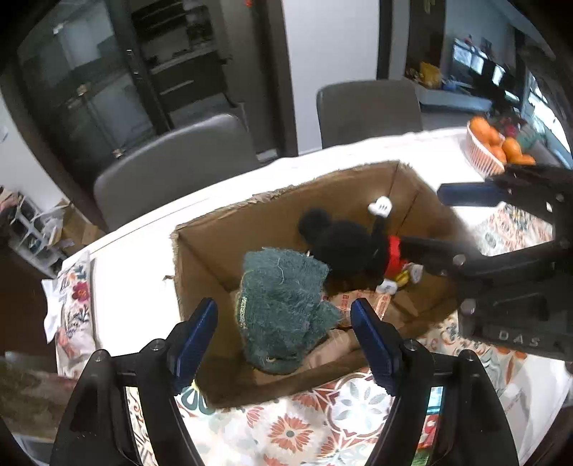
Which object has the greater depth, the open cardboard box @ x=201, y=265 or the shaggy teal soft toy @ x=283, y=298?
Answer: the open cardboard box
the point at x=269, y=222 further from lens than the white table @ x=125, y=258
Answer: no
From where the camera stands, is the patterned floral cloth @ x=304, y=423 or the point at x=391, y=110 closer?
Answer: the patterned floral cloth @ x=304, y=423
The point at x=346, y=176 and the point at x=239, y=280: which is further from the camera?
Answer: the point at x=239, y=280
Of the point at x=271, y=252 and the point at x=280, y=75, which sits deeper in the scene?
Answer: the point at x=280, y=75
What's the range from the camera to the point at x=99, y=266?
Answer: 34.6 cm
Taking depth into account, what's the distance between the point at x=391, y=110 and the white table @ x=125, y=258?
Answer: 72.4 cm
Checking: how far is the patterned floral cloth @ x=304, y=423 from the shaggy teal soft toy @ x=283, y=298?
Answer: 17.3 cm
